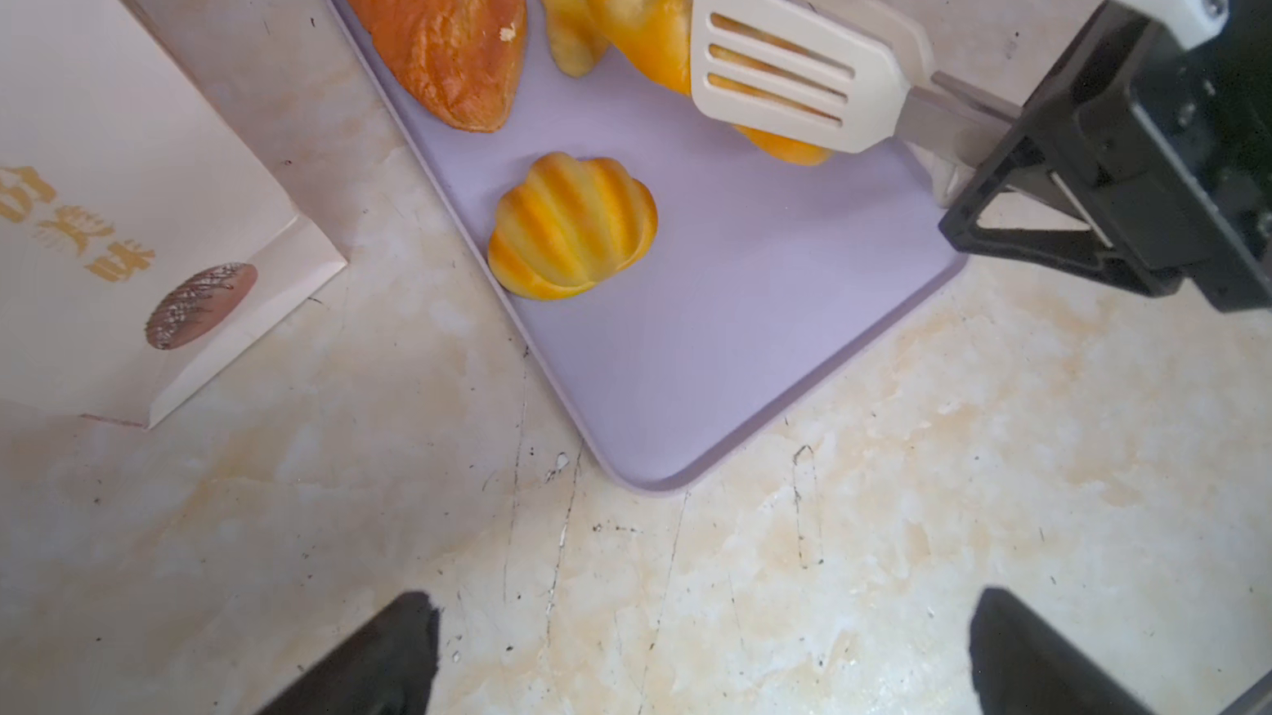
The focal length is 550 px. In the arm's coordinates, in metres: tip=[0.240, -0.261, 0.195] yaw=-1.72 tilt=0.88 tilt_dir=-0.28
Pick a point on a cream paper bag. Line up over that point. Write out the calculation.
Cream paper bag: pixel (111, 252)
Spot straight below the gripper: (637, 588)
Gap right in the image: about -0.188 m
Gap up in the image: about 0.103 m
Image right, in the arm's axes = (cos(yaw), sin(yaw)) = (cos(-1.72), sin(-1.72)) = (-0.149, -0.989)
Image up, in the arm's axes = (-sin(yaw), cos(yaw)) = (0.989, -0.149)
Move = gap right * image right + gap up * image up = -0.188 * (-0.149, -0.989) + 0.103 * (0.989, -0.149) = (0.130, 0.171) m
Goal = tip + move = (0.240, -0.261) + (0.130, 0.171) = (0.370, -0.090) m
Length of the move = sqrt(0.130^2 + 0.171^2) = 0.215 m
Lined up to begin with (within 0.02 m)? 0.215 >= 0.02, so no
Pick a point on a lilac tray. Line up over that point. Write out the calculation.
Lilac tray: pixel (792, 260)
Spot straight below the gripper: (637, 588)
Gap right in the image: about 0.086 m
Gap up in the image: about 0.167 m
Image right, in the arm's axes = (cos(yaw), sin(yaw)) = (cos(-1.72), sin(-1.72)) = (-0.149, -0.989)
Image up, in the arm's axes = (-sin(yaw), cos(yaw)) = (0.989, -0.149)
Move = gap right * image right + gap up * image up = 0.086 * (-0.149, -0.989) + 0.167 * (0.989, -0.149) = (0.152, -0.110) m
Goal = tip + move = (0.240, -0.261) + (0.152, -0.110) = (0.392, -0.371) m
Length of the move = sqrt(0.152^2 + (-0.110)^2) = 0.188 m
Lined up to begin with (within 0.02 m)? 0.188 >= 0.02, so no
